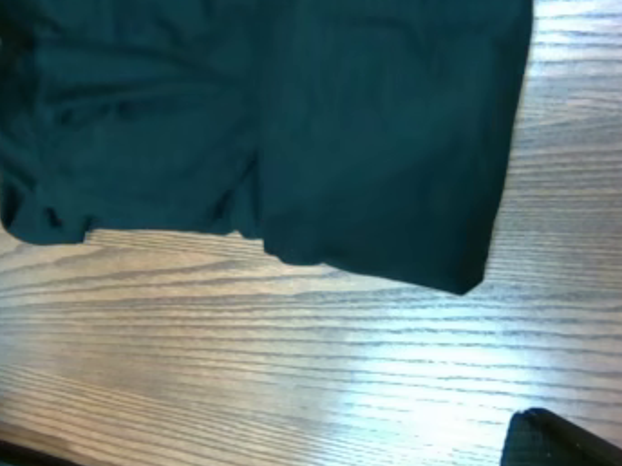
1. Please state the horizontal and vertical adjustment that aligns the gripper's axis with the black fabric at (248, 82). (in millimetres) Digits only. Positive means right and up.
9, 4
